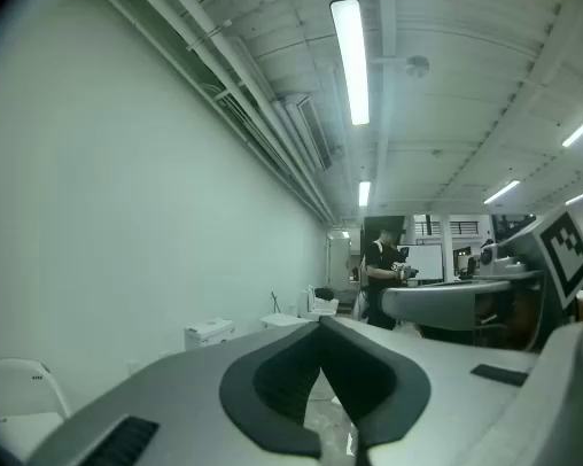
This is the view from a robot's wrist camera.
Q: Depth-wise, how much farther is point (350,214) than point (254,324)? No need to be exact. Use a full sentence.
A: The difference in camera distance, point (350,214) minus point (254,324), is 7 feet.
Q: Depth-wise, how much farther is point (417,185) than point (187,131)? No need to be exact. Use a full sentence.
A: The difference in camera distance, point (417,185) minus point (187,131), is 5 feet.
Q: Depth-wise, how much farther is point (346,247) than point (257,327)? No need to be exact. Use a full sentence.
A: The difference in camera distance, point (346,247) minus point (257,327), is 6 feet.
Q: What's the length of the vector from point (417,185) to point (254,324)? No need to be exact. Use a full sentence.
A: As the crow flies, point (417,185) to point (254,324) is 12 feet.
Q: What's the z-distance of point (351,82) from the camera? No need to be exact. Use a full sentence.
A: In this image, the depth of point (351,82) is roughly 3 feet.
